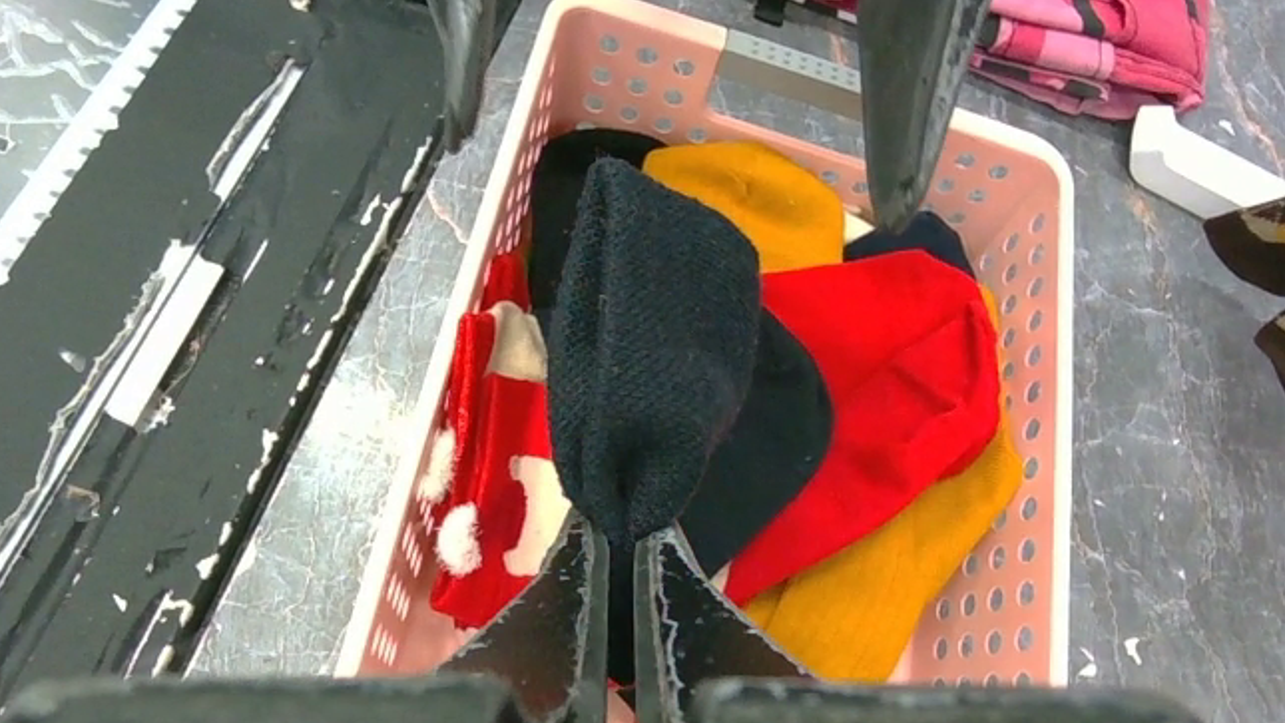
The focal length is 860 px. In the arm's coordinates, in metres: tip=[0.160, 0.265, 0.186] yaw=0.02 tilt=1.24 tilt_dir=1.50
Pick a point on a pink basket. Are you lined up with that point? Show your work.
Pink basket: at (630, 62)
Spot straight below the gripper: (626, 521)
Error right in the picture: about 0.028 m
Error up in the picture: about 0.206 m
Picture right, in the arm's axes = (cos(yaw), sin(yaw)) = (cos(0.02), sin(0.02)) = (1.000, 0.020)
Picture up, in the arm's axes = (-sin(yaw), cos(yaw)) = (-0.020, 1.000)
Move = error right * picture right + error up * picture up = 0.028 * (1.000, 0.020) + 0.206 * (-0.020, 1.000) = (0.024, 0.207) m
Goal = tip + move = (0.160, 0.265) + (0.024, 0.207) = (0.184, 0.472) m
Length of the move = sqrt(0.024^2 + 0.207^2) = 0.208 m
Lined up (within 0.02 m)? 0.208 >= 0.02, so no
